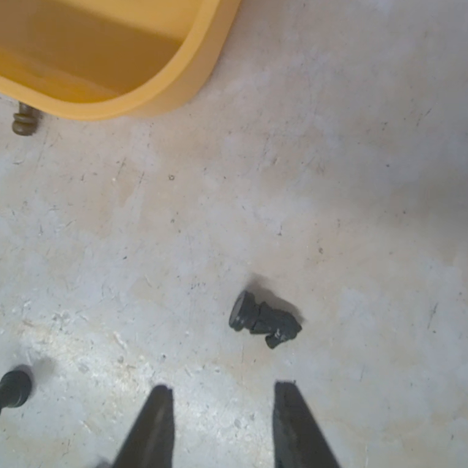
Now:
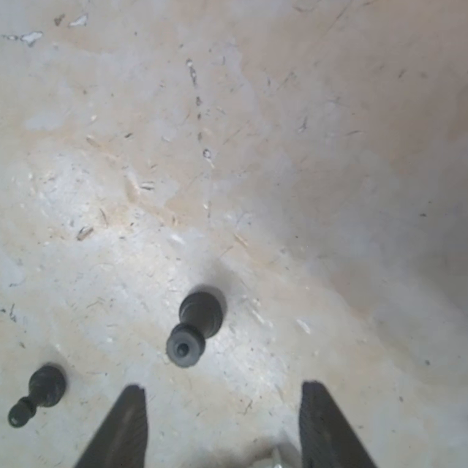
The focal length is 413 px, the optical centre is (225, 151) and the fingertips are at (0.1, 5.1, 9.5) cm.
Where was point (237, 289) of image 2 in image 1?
[35, 358]
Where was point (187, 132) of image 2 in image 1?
out of view
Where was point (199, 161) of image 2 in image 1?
out of view
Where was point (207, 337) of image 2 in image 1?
[14, 402]
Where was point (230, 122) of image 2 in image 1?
out of view
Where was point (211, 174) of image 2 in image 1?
out of view
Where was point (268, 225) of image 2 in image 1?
[40, 305]
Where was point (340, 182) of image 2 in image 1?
[73, 257]
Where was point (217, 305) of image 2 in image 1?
[25, 376]
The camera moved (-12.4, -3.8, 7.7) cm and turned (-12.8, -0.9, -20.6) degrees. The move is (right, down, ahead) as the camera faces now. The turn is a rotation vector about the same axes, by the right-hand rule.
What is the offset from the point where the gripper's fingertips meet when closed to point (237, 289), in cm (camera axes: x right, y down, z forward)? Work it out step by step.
Same point in image 1: (35, 358)
Lens distortion: small
With the camera's turn undone = (35, 358) rotated by (12.8, 0.9, 20.6) degrees = (14, 182)
Disparity in x = 14 − 237 = -223 px
Pixels from centre = 14 − 225 = -211 px
Depth = (focal length × move right − pixels from centre × move ahead) / disparity = (413 × (-12.4) − (-211) × 7.7) / (-223) = (-5121.2 − (-1624.7)) / (-223) = -3496.5 / (-223) = 15.7 cm
Right of the camera ≈ 0.5 cm
Down from the camera ≈ 4.9 cm
From the fingertips = (right, down, depth) − fingertips = (0.5, 4.9, 15.7) − (0.1, 5.1, 9.5) = (0.4, -0.2, 6.2) cm
If I closed now, would that point be between the fingertips? no
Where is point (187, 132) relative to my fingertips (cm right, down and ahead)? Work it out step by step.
Same point in image 1: out of view, so can't triangulate
Estimated depth ≈ 15.7 cm
Right of the camera = (x − centre x) × depth / focal length = (187 − 225) × 15.7 / 413 = -1.4 cm
Down from the camera = (y − centre y) × depth / focal length = (132 − 151) × 15.7 / 413 = -0.7 cm
From the fingertips = (right, down, depth) − fingertips = (-1.4, -0.7, 15.7) − (0.1, 5.1, 9.5) = (-1.5, -5.8, 6.2) cm
If I closed now, would that point be between the fingertips? no
